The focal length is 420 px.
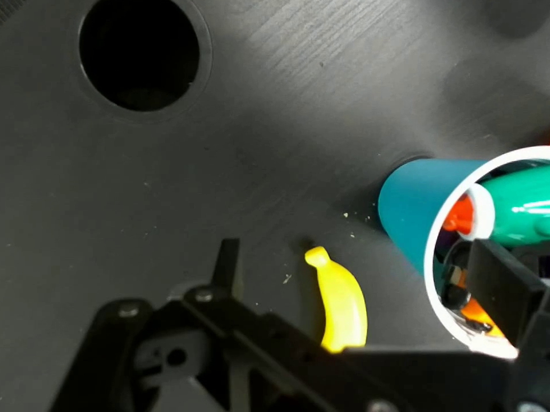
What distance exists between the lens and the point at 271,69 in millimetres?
272

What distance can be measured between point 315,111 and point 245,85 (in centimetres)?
4.9

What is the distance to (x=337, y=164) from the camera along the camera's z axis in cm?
29.1

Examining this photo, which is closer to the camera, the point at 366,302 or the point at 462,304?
the point at 462,304

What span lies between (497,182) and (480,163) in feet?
0.038

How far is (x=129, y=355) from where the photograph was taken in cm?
9.1

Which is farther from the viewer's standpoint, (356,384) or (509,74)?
(509,74)

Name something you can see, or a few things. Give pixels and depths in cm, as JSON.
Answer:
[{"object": "yellow toy banana", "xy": [342, 300], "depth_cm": 29.3}]

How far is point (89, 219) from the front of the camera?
284mm

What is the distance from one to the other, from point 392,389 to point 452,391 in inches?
0.57

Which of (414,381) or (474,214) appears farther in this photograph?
(474,214)

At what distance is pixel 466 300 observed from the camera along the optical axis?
194 mm

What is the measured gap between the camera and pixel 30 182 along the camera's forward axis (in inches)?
10.81

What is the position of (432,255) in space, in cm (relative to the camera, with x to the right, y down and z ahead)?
(7.4, 2.3, 19.8)

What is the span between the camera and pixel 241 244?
0.979 feet

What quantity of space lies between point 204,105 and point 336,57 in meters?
0.091

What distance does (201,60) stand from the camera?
26.7cm

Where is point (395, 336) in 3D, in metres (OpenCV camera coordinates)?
(0.094, 0.102, 0.330)
